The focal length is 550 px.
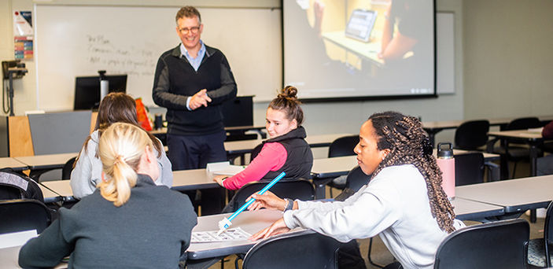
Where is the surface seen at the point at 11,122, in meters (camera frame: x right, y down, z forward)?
(-2.49, -0.11, 5.14)

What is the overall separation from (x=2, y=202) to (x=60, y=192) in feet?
2.26

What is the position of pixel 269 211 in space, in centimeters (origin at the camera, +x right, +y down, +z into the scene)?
(-3, 34, 242)

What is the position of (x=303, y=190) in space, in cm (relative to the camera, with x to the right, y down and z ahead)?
(14, 29, 280)

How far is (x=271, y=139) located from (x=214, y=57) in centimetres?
114

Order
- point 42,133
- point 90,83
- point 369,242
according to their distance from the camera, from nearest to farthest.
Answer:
point 369,242
point 42,133
point 90,83

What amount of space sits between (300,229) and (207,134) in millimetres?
1783

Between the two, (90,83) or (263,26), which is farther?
(263,26)

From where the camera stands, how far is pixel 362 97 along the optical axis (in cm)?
816

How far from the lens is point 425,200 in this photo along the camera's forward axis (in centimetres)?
177

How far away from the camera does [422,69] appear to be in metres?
8.41

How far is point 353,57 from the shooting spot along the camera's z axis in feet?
26.3

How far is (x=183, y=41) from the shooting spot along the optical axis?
12.1 feet

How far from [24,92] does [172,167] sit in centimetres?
383

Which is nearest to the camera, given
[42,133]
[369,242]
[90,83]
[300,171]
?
[300,171]

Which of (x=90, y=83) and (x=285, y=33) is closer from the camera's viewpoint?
(x=90, y=83)

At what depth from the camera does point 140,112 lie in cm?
570

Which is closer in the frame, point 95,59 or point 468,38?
point 95,59

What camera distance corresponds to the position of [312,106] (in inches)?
315

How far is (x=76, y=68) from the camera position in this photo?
6793mm

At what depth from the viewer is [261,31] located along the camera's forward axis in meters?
7.62

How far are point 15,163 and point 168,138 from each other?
1.15 metres

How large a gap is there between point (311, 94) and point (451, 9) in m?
2.83
